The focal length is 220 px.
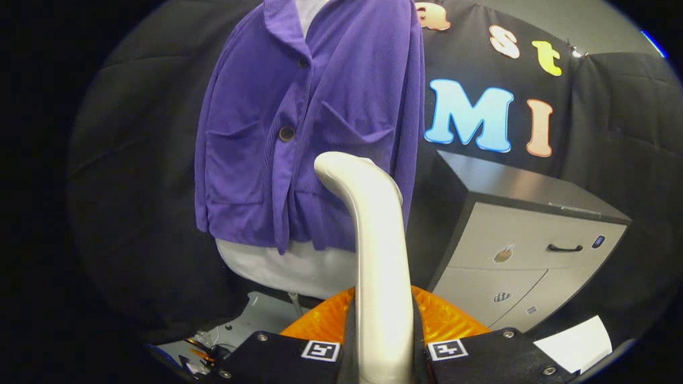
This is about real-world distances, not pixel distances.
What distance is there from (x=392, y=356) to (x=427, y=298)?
0.047 meters

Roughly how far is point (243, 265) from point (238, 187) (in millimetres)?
175

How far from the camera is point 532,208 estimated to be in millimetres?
246

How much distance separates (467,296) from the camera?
359 mm

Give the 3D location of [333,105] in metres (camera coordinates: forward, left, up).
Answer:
(0.282, 0.016, 0.136)

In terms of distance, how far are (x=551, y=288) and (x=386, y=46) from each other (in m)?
0.714

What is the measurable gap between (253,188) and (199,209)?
0.138 meters

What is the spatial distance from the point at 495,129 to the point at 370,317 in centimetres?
91.2

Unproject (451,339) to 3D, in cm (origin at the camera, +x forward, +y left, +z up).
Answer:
(6.4, -4.2, -7.3)

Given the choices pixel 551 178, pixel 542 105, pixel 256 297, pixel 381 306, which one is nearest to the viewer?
pixel 381 306

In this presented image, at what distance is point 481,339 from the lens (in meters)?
0.052

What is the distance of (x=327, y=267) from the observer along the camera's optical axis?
0.351 meters

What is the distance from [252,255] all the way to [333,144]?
263mm

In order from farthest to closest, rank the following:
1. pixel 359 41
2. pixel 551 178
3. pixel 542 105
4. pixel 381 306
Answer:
pixel 542 105 → pixel 551 178 → pixel 359 41 → pixel 381 306

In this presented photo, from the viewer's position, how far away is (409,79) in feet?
0.905

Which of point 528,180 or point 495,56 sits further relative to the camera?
point 495,56

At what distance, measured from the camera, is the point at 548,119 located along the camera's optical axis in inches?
23.60

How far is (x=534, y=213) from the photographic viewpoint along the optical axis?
0.247 meters

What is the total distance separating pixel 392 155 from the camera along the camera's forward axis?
12.50 inches

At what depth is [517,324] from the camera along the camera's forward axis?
399 millimetres

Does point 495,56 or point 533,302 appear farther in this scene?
point 495,56

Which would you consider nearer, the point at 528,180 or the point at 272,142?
the point at 272,142

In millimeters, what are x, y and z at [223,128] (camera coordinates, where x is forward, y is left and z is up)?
(312, 199, 117)
